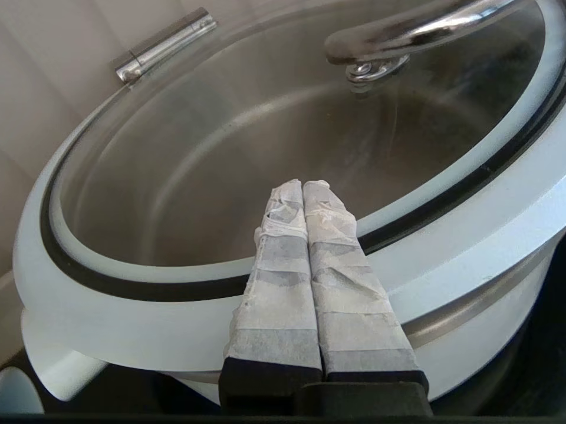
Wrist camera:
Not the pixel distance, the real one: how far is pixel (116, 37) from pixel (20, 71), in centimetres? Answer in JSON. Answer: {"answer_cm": 8.9}
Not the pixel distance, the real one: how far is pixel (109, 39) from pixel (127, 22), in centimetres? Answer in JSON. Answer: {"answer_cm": 2.3}
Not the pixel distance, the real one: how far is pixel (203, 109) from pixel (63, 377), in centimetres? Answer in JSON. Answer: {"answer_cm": 24.6}
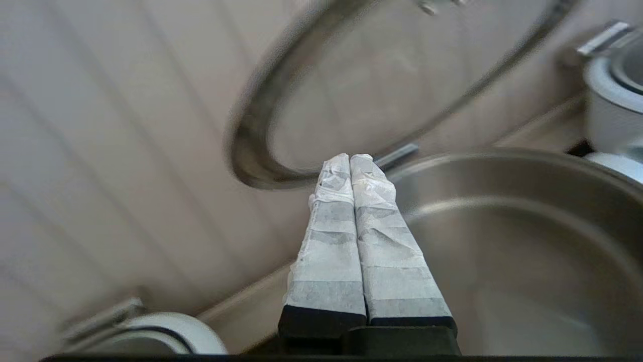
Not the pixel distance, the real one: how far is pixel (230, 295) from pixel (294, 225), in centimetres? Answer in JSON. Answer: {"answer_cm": 15.0}
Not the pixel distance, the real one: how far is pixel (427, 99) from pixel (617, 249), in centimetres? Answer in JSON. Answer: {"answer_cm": 28.5}
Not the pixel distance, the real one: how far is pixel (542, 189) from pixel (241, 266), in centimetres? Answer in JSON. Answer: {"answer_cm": 41.6}
